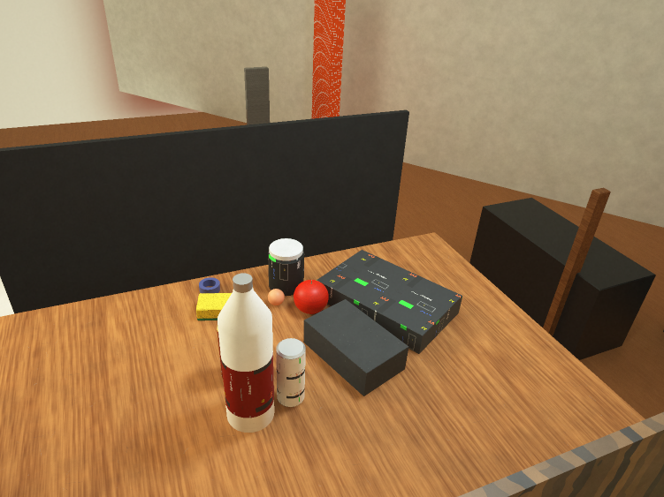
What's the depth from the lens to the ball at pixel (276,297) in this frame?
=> 118.9 cm
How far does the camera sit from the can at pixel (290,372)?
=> 90.5 cm
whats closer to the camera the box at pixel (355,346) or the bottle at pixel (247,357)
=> the bottle
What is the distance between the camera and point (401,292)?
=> 119.0 cm
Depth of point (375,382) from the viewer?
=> 99.6 cm
